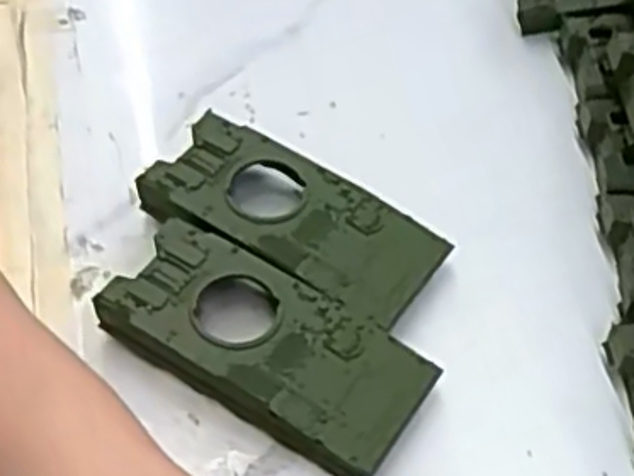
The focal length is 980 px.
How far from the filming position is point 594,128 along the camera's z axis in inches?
14.83

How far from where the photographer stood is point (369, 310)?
32.3 cm

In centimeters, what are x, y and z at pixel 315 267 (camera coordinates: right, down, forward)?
(-0.1, 1.0, 33.2)

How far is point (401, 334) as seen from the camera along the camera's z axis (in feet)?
1.050

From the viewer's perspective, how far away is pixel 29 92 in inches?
15.78

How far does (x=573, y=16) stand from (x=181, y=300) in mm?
207

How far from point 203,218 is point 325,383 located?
76 mm

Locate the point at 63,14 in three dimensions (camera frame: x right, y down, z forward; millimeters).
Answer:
(-115, -101, 442)

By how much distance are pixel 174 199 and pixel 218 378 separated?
76 mm

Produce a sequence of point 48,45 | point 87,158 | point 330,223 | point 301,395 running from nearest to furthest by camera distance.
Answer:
1. point 301,395
2. point 330,223
3. point 87,158
4. point 48,45

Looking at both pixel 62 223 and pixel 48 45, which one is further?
pixel 48 45

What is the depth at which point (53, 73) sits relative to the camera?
413 mm

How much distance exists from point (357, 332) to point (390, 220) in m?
0.050

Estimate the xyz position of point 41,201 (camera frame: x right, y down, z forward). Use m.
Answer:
(-0.103, -0.014, 0.360)

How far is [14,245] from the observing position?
13.84 inches

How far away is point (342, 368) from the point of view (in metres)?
0.307

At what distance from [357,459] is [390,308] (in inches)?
2.21

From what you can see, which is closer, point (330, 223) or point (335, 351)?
point (335, 351)

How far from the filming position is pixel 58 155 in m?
0.384

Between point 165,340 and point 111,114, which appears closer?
point 165,340

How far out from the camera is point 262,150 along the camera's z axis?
362 mm

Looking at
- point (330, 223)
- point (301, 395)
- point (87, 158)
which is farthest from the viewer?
point (87, 158)

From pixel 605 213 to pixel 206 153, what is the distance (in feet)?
0.465
